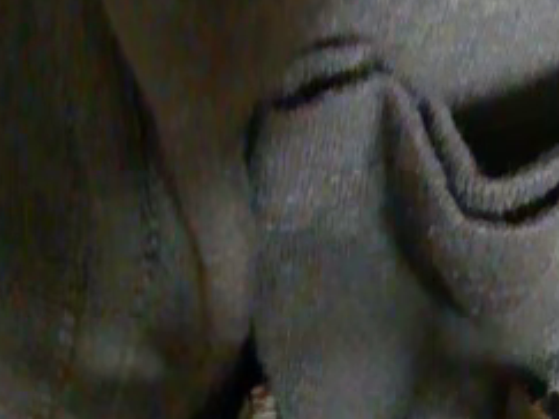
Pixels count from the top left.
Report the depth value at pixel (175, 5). Maybe 7.9 centimeters.
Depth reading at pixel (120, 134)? About 8.6 centimeters from the camera.
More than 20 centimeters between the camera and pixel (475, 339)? no
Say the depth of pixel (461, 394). 10.0 centimeters from the camera.
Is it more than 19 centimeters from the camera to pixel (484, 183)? no
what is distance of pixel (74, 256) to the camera 9.1 centimeters.
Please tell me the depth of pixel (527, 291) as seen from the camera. The depth is 9.2 centimeters.
